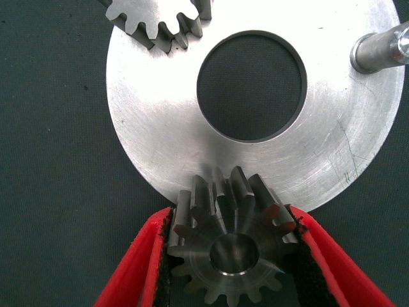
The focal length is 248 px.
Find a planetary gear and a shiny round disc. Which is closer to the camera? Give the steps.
Planetary gear: pixel (233, 252), depth ≈ 7.9 cm
Shiny round disc: pixel (160, 134), depth ≈ 12.2 cm
Depths: 7.9 < 12.2
Closer to the camera: planetary gear
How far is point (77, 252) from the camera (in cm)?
14.4
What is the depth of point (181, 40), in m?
0.10
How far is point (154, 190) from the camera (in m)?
0.13
